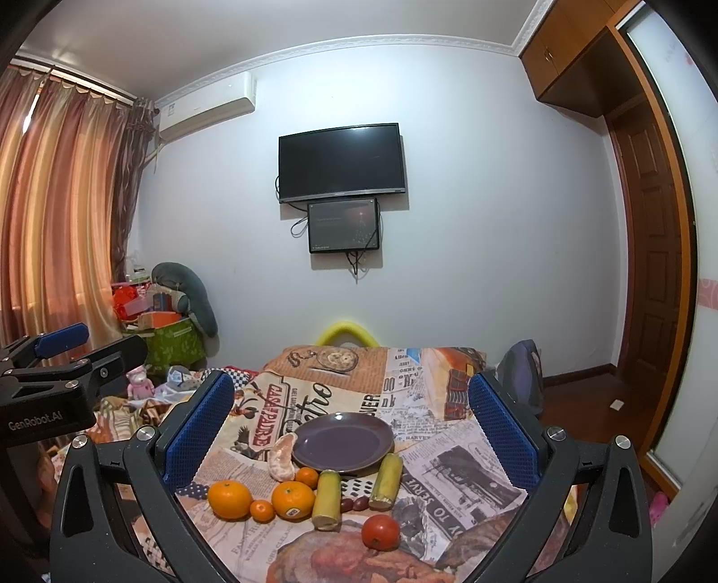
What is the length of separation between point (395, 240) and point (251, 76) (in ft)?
5.107

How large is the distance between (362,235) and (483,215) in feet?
2.418

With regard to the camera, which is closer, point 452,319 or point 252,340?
point 452,319

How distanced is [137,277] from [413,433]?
6.925 feet

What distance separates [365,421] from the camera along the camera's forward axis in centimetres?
53.7

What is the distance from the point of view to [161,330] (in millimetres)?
1346

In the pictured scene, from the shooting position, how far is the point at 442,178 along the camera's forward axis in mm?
1456

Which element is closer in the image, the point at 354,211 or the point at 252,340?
the point at 354,211

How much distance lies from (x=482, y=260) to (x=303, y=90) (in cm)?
159.7

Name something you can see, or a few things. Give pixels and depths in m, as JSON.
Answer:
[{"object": "red tomato", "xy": [381, 532], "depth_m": 0.243}, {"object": "empty purple plate", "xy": [344, 441], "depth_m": 0.483}]

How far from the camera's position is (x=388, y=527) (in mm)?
248

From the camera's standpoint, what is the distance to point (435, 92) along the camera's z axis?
4.485ft

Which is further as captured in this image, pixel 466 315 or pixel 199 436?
pixel 466 315

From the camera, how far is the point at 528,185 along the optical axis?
1.382 meters

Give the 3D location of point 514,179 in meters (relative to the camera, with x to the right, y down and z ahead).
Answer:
(1.016, -0.731, 1.391)

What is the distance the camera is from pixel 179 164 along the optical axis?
164.3 centimetres

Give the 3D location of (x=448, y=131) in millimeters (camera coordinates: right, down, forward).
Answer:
(595, -1011, 1404)

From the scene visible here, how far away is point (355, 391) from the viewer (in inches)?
28.83
